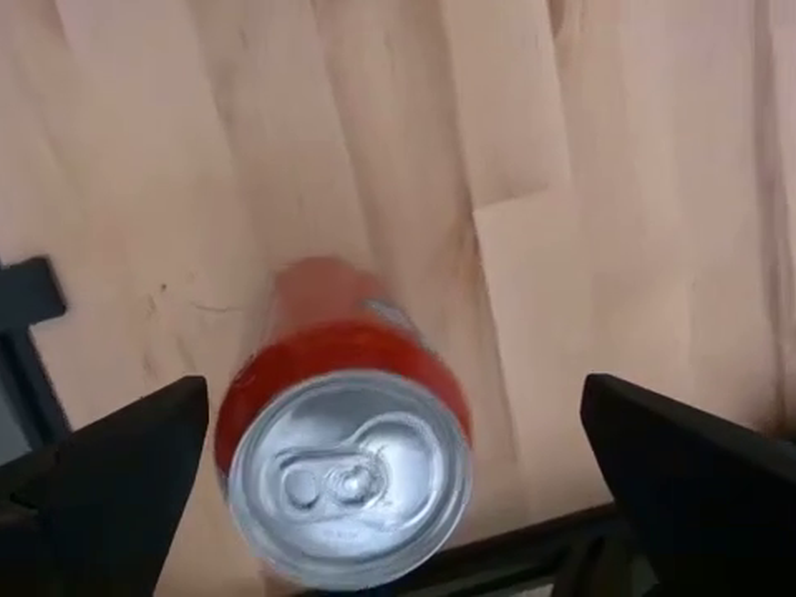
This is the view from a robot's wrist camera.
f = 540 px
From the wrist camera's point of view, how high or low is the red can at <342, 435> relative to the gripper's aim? down by 0.5 in
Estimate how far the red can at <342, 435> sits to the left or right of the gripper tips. left by 0.5 in
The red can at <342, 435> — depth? 4.7 in
